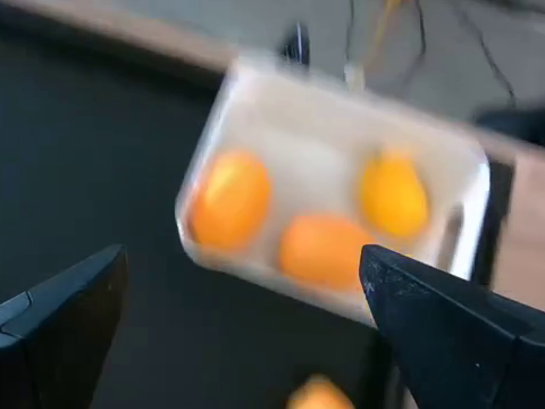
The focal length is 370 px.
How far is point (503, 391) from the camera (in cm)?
6.2
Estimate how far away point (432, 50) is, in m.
1.292
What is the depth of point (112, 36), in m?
0.317
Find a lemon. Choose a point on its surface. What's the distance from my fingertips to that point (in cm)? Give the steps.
Where the fingertips would meet: pixel (255, 268), depth: about 10.9 cm
Lemon: pixel (393, 197), depth: about 29.2 cm
Forward = object depth - fingertip depth = 29.2 - 10.9 = 18.3 cm
Right of the fingertips: about 12.7 cm
Down from the fingertips: about -2.5 cm
Distance = sqrt(forward^2 + right^2 + down^2) = sqrt(18.3^2 + 12.7^2 + (-2.5)^2) = 22.4 cm
